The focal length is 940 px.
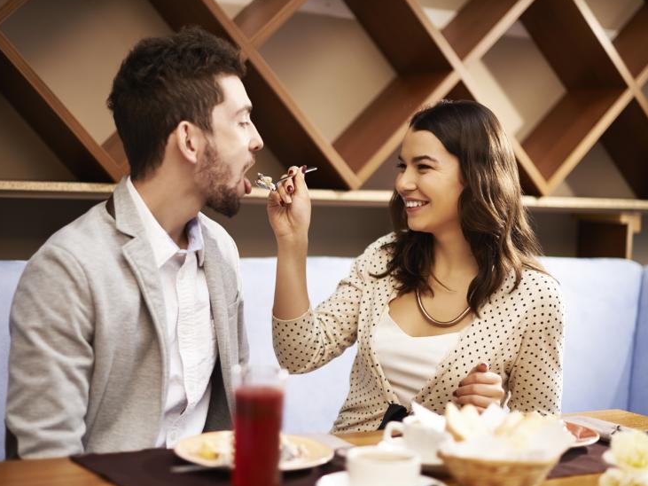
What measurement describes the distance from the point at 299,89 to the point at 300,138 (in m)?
0.31

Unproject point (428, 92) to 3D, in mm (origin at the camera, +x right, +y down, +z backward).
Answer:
(296, -425, -2665)

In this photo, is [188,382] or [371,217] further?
[371,217]

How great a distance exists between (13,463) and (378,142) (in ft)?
5.35

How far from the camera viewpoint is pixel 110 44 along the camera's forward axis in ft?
8.04

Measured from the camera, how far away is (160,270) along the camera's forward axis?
64.8 inches

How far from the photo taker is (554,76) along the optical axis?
3.22 metres

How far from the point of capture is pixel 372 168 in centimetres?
255

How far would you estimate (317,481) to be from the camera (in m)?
1.14

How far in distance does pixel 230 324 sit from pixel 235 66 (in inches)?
19.0

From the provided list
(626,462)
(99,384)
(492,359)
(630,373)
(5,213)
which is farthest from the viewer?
(630,373)

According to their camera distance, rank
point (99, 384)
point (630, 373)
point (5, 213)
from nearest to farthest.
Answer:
point (99, 384)
point (5, 213)
point (630, 373)

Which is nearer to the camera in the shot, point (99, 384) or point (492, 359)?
point (99, 384)

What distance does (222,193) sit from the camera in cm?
171

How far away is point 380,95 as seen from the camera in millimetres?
2869

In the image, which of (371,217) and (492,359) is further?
(371,217)

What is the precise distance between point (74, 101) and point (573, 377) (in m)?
1.57

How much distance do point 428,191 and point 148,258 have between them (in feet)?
2.11

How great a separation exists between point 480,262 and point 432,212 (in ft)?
0.47

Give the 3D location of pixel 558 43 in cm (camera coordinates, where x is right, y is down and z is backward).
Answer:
(76, -65, -307)

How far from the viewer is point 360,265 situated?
205 cm

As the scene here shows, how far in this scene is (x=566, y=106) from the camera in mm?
3154

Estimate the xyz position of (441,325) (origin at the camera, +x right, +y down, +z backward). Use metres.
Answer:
(0.23, 0.16, -1.87)
